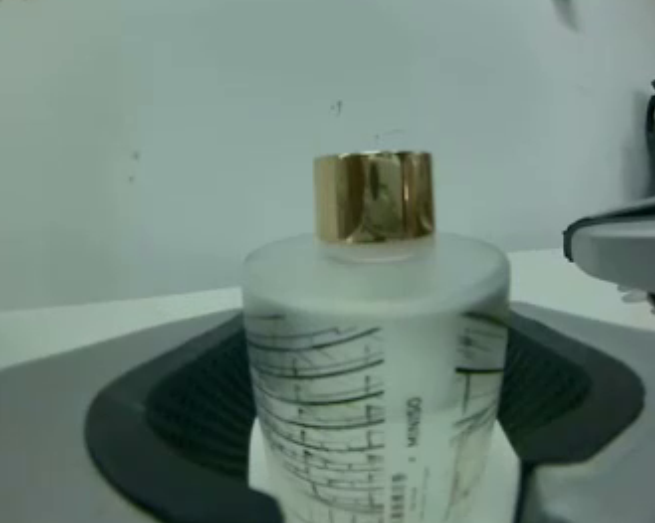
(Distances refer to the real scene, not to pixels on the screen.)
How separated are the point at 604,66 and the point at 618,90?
92mm

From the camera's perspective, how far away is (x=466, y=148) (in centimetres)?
41.1

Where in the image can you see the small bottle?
(377, 426)

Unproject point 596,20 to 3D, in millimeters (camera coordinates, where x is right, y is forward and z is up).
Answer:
(686, 406, 566)

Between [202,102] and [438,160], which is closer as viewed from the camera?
[202,102]

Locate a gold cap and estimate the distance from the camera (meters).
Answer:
(377,197), 0.058 meters

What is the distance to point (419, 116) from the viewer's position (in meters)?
0.378

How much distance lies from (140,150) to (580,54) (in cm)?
86.6

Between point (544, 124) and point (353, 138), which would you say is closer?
point (353, 138)

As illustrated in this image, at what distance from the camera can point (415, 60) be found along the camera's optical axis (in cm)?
35.2

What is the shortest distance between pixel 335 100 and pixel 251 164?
135mm

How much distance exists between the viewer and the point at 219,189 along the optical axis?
1.155ft

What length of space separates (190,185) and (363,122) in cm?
23.4

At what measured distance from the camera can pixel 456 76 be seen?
1.222ft

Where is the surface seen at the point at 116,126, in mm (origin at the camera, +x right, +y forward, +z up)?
(-257, 303, 140)

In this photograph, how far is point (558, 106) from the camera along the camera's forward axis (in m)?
0.436

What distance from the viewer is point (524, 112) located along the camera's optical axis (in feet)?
1.380

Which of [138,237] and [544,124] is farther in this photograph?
[544,124]

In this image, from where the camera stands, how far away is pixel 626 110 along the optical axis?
19.82 inches
